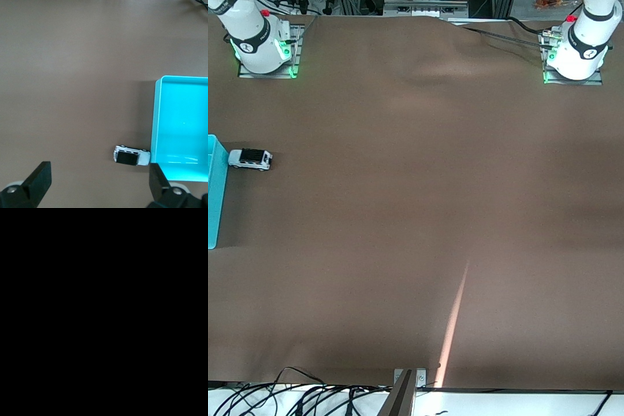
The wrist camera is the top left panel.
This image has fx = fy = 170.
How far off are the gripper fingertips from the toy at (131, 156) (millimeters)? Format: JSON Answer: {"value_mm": 427}
